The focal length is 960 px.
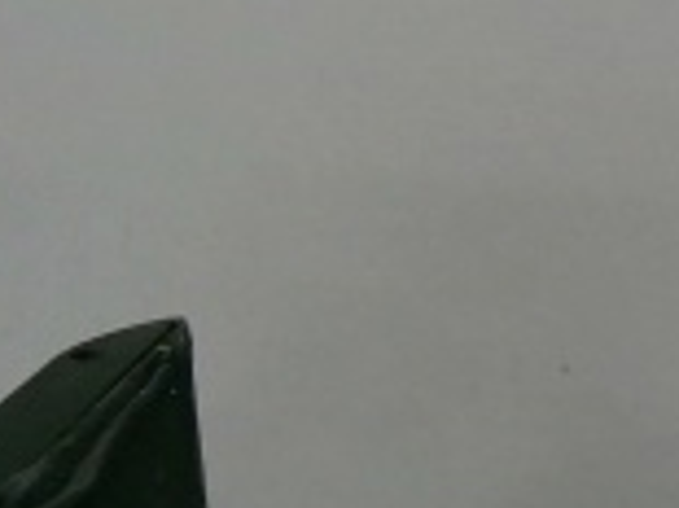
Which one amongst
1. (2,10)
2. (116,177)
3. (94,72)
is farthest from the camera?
(2,10)

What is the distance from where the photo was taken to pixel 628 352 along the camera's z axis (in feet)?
0.505

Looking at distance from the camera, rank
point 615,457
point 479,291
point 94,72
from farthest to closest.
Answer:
point 94,72, point 479,291, point 615,457

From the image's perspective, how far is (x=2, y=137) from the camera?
223 mm

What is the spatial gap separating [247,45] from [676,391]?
0.127 m

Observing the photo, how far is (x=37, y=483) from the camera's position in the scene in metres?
0.071

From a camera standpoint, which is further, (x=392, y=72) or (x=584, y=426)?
(x=392, y=72)

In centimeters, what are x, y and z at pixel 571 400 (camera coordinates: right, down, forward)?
(3.8, 2.4, 15.1)

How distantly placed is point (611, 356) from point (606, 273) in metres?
0.017

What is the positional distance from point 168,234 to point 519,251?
69 mm

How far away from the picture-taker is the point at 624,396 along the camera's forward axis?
149mm

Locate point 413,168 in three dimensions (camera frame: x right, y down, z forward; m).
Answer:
(0.015, -0.017, 0.190)

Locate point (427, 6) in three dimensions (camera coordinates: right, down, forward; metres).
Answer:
(0.021, -0.056, 0.219)

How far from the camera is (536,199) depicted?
17.8cm

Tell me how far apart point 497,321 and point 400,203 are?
34mm

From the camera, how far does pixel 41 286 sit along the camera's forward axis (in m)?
0.193

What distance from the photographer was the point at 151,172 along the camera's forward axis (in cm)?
20.6

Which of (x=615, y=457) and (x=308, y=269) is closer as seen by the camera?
(x=615, y=457)

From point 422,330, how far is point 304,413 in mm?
25

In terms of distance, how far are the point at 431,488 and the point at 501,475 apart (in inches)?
0.44

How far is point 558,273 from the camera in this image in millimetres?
166

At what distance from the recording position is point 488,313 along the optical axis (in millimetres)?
165

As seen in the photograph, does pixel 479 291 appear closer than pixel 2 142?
Yes
